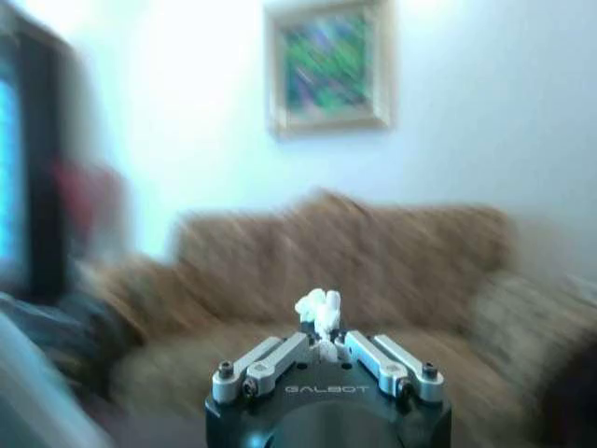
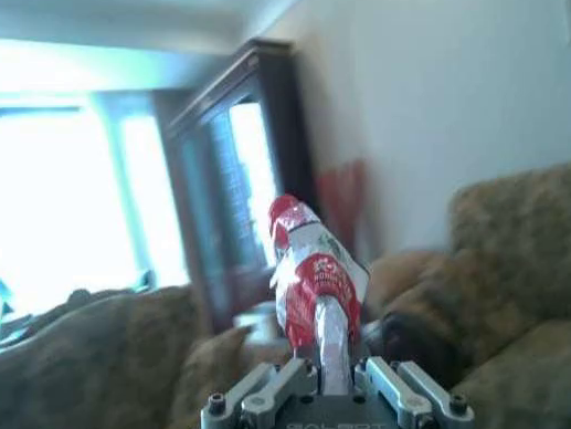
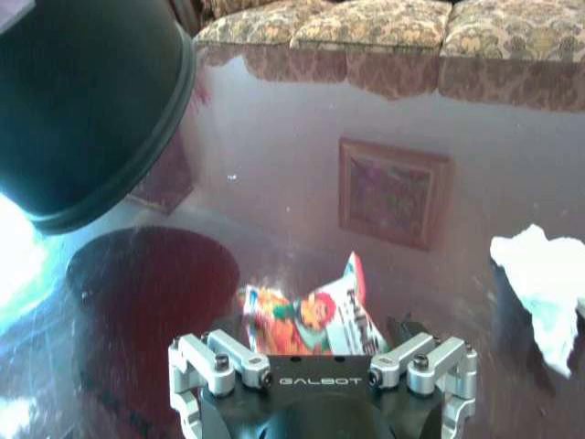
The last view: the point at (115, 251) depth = 1 foot.
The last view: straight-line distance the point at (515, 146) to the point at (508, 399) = 1 foot.
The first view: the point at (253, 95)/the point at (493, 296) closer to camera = The point at (493, 296).
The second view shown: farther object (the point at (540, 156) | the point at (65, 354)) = The point at (540, 156).
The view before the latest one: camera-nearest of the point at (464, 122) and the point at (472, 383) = The point at (472, 383).
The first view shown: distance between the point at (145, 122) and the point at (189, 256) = 3 feet.
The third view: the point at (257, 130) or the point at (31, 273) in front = The point at (31, 273).
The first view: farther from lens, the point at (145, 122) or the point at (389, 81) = The point at (145, 122).
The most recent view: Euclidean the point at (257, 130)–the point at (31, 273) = 1 foot.
